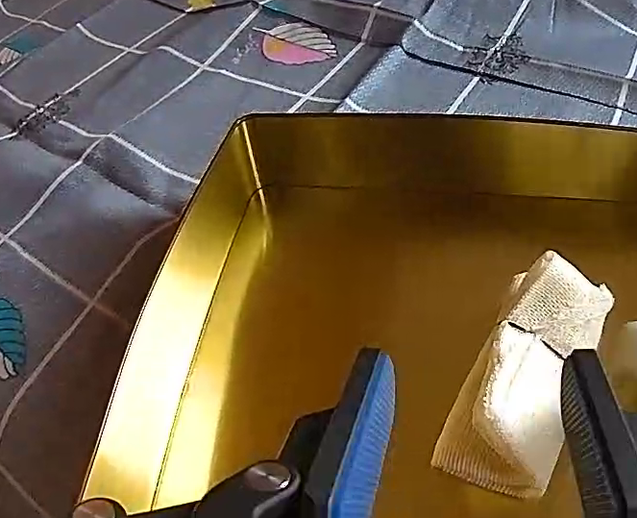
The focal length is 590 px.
Point [306, 166] has a depth from the camera of 13.0 inches.
Point [631, 200] and point [24, 206] sit about 15.3 inches from each other.
The image puts point [631, 200] at a depth of 11.6 inches.
